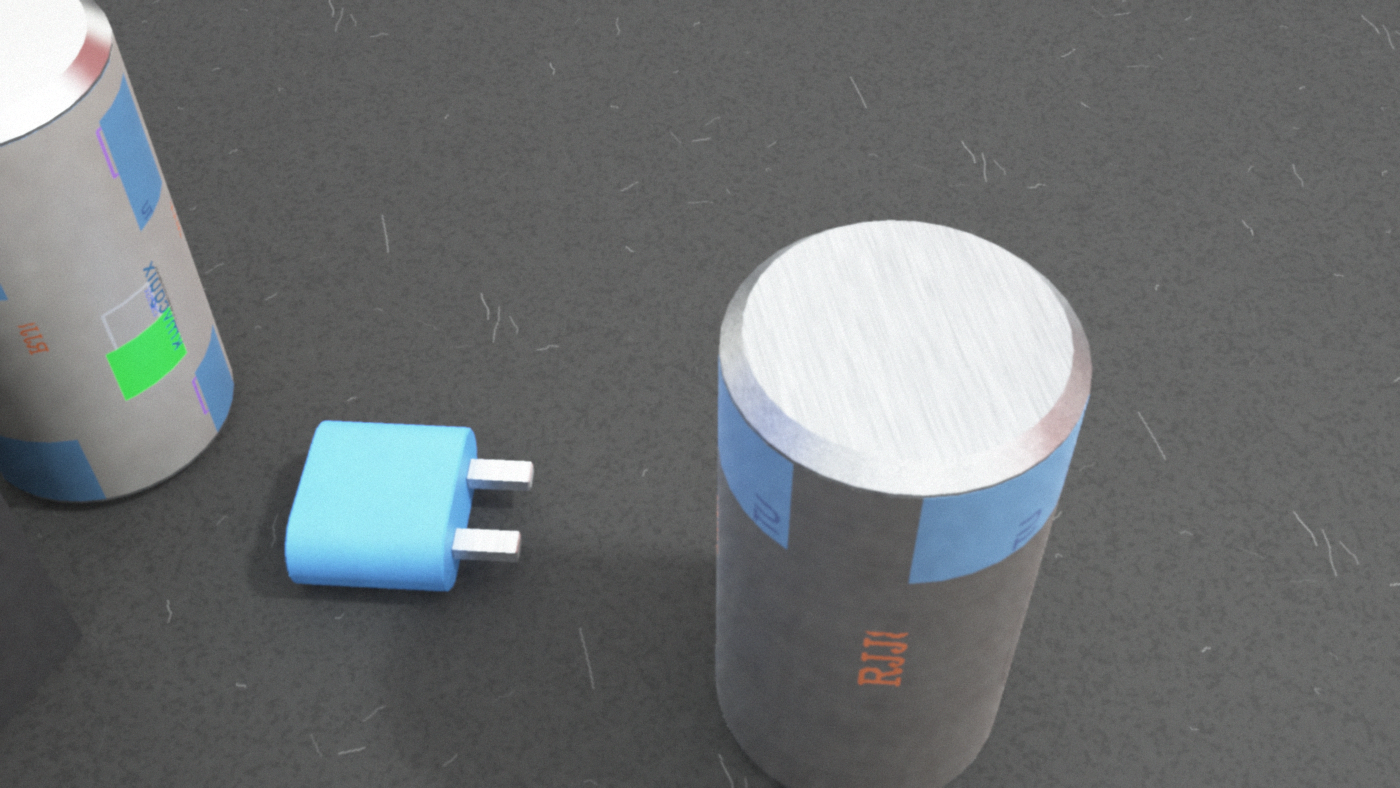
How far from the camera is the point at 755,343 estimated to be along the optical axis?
10.40 inches

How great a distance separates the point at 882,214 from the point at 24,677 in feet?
0.891

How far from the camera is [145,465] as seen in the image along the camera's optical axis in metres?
0.386

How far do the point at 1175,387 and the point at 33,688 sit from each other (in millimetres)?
305

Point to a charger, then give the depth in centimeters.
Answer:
(394, 507), 36.6 centimeters

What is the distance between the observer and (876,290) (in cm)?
27.3

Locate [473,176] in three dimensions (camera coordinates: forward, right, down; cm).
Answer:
(47.9, -7.2, -6.9)

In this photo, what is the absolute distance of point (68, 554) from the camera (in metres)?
0.383

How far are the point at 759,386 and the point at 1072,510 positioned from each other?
0.533 ft

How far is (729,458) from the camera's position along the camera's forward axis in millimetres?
275

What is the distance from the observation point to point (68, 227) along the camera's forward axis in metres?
0.329

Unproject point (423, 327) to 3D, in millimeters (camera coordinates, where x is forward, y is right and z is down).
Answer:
(435, -80, -19)

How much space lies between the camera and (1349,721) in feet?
1.153

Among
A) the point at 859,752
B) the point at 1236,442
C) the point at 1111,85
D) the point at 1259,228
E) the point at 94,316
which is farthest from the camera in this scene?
the point at 1111,85

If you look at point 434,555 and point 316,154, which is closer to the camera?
point 434,555

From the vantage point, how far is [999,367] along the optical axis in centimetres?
26.0

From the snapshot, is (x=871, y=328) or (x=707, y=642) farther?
(x=707, y=642)

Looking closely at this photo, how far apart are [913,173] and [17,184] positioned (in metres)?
0.268
